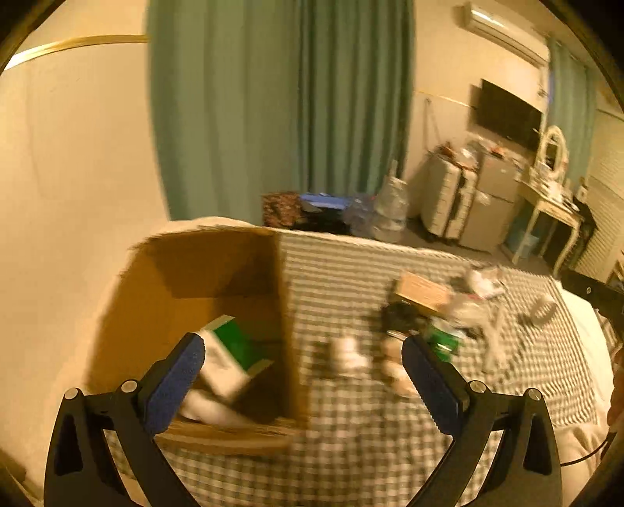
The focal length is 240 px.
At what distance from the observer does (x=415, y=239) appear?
65.42 inches

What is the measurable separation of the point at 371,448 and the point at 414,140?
6.537 ft

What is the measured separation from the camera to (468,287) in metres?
0.44

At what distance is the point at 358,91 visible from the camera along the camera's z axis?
1.48m

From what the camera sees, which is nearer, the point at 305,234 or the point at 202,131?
the point at 305,234

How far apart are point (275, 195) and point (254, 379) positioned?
4.892ft

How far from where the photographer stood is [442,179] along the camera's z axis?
4.552 feet

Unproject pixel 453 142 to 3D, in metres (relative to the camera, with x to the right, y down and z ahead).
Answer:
(1.141, -0.937, 1.373)

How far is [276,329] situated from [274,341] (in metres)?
0.02

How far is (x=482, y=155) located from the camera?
3.879ft

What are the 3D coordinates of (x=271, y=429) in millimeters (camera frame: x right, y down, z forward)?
(-23, 122, 150)

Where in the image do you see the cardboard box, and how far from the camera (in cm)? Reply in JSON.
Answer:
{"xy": [183, 281], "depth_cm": 37.7}

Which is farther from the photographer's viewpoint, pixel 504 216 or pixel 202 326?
pixel 504 216

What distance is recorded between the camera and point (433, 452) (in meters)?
0.21

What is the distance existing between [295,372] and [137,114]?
1.976 feet

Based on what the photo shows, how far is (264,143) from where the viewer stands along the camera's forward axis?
1.29m

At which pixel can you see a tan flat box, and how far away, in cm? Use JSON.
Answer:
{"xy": [421, 291], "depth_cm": 40.3}

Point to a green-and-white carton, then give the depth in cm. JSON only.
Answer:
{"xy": [230, 351], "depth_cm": 26.4}

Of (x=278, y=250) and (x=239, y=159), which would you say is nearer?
(x=278, y=250)

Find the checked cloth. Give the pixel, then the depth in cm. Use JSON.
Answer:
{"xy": [351, 449], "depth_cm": 23.4}

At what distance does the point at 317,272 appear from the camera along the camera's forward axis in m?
0.47
